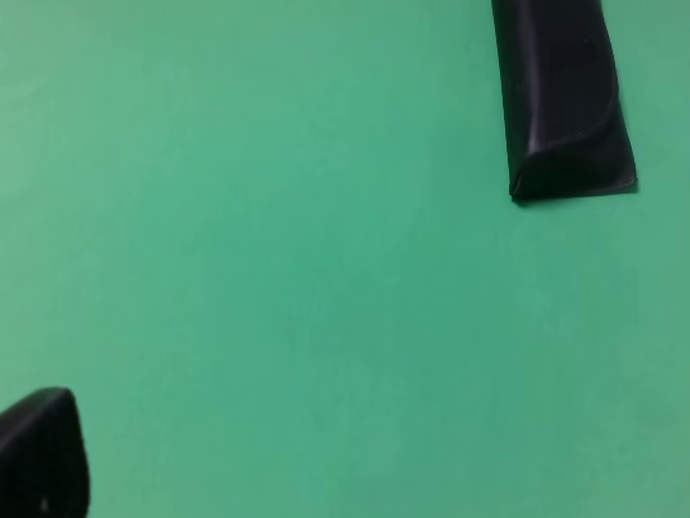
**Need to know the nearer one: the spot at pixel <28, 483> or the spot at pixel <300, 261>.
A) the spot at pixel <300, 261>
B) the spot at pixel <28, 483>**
B

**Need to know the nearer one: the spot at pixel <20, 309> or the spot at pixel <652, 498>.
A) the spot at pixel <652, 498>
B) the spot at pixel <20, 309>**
A

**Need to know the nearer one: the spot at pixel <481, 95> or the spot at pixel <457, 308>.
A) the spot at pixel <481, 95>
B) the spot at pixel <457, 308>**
B

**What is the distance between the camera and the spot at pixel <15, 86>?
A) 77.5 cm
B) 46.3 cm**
B

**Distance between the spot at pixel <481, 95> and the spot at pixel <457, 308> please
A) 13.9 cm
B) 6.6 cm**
A

